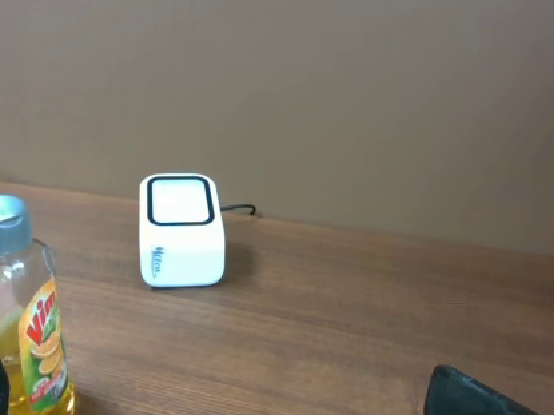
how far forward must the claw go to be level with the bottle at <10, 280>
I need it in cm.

13.6 cm

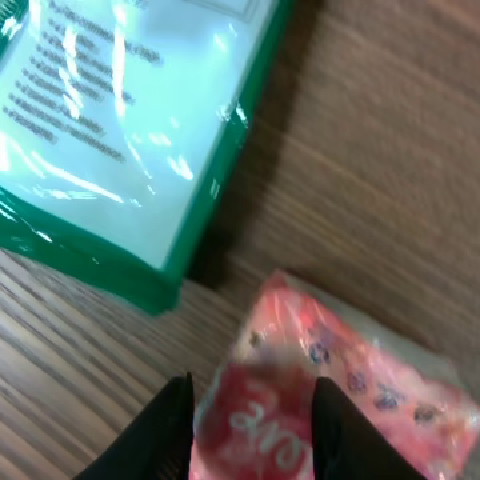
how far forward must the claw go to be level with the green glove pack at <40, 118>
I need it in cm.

3.7 cm

